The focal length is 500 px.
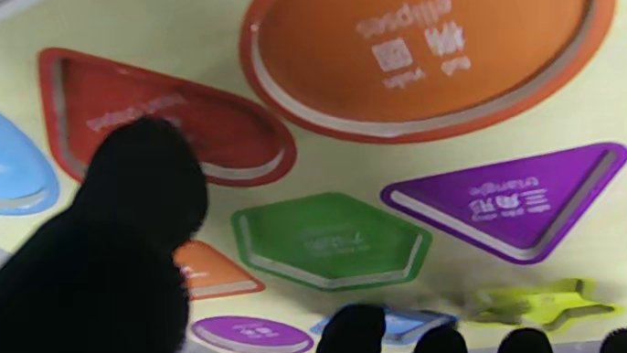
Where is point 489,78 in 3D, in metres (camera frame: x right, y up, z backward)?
(0.033, 0.018, -0.090)

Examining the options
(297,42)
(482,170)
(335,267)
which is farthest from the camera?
(335,267)

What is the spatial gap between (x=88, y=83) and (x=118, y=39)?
0.57 inches

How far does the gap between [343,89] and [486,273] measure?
8.6 centimetres

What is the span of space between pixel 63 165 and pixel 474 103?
0.317ft

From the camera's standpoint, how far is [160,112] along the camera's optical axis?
0.353 feet

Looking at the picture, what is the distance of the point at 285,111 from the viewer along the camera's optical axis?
0.104m

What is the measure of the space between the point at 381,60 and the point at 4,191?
0.109 m

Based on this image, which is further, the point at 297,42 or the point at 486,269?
the point at 486,269

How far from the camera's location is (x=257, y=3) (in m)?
0.085

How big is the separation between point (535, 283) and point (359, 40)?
10.7cm

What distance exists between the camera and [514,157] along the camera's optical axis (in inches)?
4.22

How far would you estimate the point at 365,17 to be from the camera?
0.084m

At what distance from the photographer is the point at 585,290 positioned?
0.153m

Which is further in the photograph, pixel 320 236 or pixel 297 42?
pixel 320 236

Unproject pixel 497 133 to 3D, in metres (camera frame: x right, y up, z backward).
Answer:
(0.039, 0.009, -0.102)

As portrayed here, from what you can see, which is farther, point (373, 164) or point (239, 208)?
point (239, 208)

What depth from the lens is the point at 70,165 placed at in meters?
0.126

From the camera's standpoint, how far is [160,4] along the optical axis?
0.285ft

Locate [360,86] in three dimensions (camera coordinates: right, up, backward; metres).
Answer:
(0.009, 0.017, -0.096)

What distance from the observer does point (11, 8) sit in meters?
0.091

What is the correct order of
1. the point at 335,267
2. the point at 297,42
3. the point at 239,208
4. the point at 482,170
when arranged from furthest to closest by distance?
the point at 335,267 > the point at 239,208 > the point at 482,170 > the point at 297,42
